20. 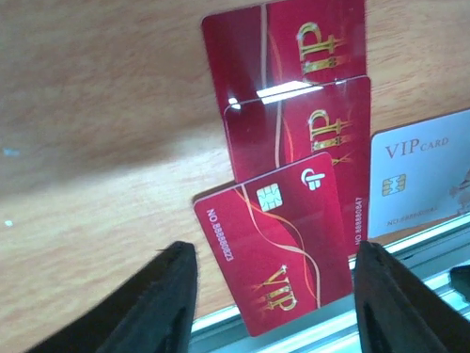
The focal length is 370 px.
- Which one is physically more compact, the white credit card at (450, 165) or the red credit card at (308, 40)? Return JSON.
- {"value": "red credit card"}
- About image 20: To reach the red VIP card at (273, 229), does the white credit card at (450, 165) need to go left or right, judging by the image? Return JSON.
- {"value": "left"}
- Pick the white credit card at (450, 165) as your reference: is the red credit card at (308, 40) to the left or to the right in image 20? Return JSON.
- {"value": "left"}
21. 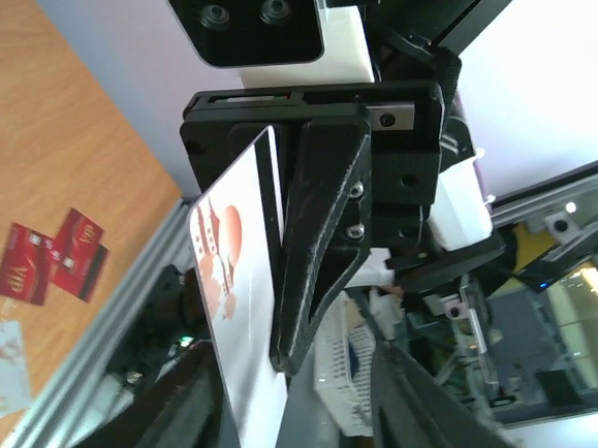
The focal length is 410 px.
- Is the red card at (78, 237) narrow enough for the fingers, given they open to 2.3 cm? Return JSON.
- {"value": false}
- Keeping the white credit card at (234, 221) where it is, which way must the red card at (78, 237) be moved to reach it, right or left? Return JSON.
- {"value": "right"}
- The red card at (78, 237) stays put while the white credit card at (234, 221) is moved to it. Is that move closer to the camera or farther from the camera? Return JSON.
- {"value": "farther"}
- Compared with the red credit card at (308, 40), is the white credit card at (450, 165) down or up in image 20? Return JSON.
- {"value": "down"}
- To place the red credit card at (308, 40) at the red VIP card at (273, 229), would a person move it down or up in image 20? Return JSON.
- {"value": "down"}
